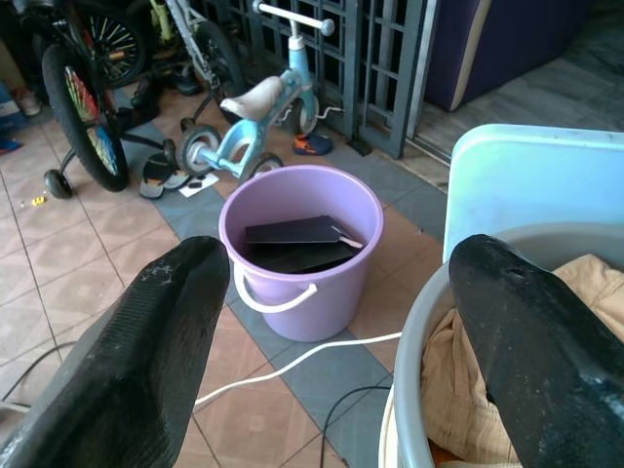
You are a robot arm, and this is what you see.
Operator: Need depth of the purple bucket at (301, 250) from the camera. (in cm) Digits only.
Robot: 81.8
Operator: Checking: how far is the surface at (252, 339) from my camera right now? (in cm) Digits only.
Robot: 90.9
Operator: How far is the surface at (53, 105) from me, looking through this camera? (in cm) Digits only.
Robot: 96.6
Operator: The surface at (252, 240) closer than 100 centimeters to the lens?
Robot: yes
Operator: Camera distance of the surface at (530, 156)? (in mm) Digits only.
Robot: 347
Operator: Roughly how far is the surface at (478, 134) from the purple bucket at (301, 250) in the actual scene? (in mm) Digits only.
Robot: 507
